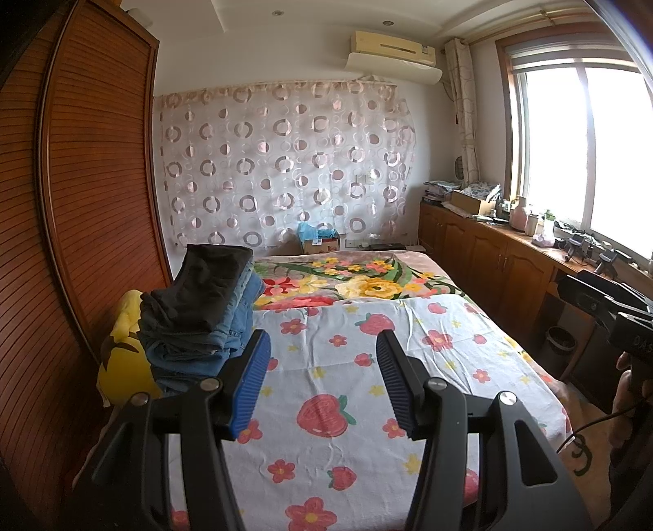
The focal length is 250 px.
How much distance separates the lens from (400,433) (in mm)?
283

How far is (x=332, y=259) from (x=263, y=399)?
1223 mm

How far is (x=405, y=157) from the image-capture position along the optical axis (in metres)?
2.032

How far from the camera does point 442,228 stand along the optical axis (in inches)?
77.41

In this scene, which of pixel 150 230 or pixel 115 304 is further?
pixel 150 230

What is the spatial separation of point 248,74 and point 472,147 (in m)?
2.031

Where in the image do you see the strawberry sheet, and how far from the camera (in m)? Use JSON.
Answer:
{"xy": [339, 392], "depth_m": 0.360}

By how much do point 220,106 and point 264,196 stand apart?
0.902 m

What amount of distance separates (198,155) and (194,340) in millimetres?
1980

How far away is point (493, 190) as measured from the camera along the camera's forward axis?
159.5cm

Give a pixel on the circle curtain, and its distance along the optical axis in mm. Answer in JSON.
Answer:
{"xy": [282, 163], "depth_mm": 1927}

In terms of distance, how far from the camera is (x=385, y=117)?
186.1 cm

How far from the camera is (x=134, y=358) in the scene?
455 millimetres

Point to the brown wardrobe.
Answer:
(82,204)

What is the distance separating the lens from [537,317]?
1059mm

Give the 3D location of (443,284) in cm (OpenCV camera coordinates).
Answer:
(62.5, 6.7, 122.1)

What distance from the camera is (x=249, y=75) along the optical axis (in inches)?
61.37

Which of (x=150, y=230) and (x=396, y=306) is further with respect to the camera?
(x=150, y=230)

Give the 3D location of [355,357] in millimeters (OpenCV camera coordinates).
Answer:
(55, 155, 433)

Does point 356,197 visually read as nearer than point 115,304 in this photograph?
No
